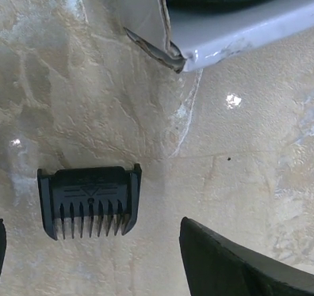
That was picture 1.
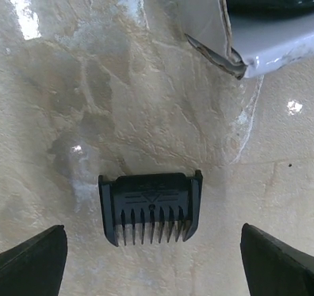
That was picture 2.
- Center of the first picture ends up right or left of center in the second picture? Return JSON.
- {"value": "right"}
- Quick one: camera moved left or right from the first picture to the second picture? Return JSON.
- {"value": "left"}
